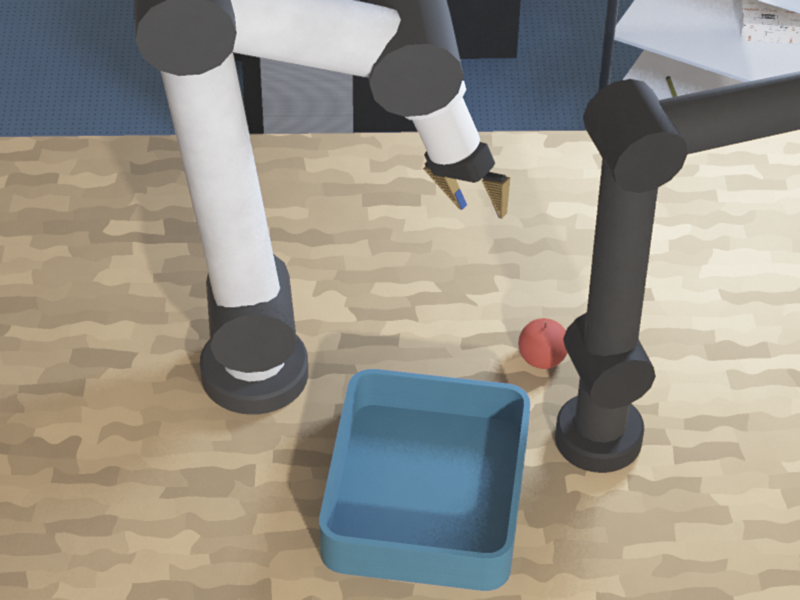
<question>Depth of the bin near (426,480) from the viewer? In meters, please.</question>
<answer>2.40</answer>
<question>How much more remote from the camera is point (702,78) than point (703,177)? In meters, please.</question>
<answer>0.78</answer>
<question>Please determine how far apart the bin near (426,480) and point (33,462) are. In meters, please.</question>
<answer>0.48</answer>
